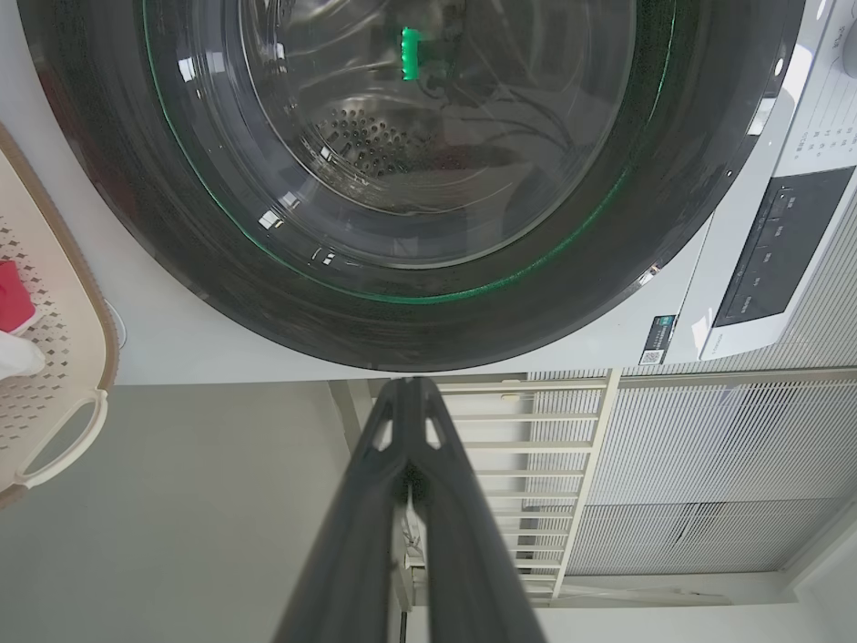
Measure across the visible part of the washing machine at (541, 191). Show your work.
Actual size: about 58.4 cm
Endpoints: (98, 191), (851, 191)
Size in pixels = 851 - 98 = 753 px
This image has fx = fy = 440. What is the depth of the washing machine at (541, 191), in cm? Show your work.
Distance = focal length * actual size / size in pixels = 440 * 58.4 / 753 = 34.1 cm
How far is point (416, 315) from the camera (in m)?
0.389
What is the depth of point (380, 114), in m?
0.358
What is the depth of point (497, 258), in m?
0.370
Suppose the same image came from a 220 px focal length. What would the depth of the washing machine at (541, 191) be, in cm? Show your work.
Distance = focal length * actual size / size in pixels = 220 * 58.4 / 753 = 17.1 cm
